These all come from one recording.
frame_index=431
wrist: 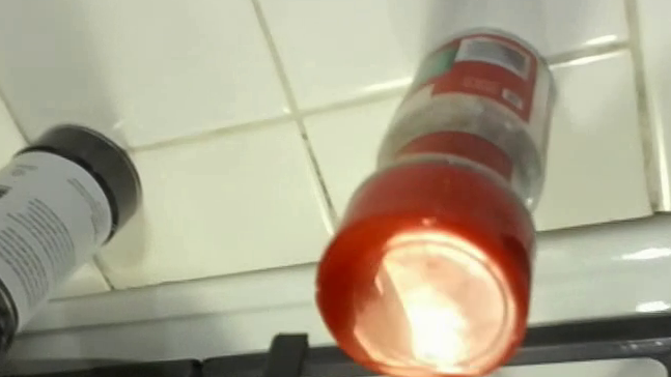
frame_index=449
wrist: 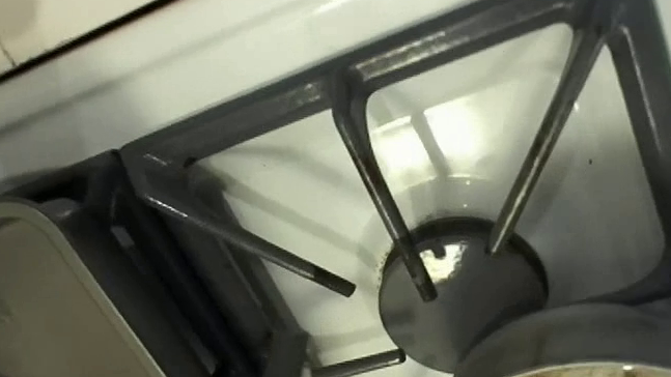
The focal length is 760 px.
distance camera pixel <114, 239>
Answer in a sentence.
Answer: It's 0.346 metres away.
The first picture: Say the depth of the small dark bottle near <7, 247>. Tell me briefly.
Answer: Roughly 0.239 metres.
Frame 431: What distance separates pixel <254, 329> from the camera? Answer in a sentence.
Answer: It's roughly 0.335 metres from the lens.
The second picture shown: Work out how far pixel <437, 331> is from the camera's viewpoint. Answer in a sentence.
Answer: I'd say 0.354 metres.
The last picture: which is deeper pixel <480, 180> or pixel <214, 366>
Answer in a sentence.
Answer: Pixel <214, 366> is the more distant one.
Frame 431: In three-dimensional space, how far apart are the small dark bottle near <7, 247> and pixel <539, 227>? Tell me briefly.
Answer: About 0.176 metres apart.
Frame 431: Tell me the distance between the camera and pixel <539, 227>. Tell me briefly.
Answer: Approximately 0.268 metres.
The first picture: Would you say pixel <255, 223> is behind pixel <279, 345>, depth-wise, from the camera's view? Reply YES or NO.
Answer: YES.
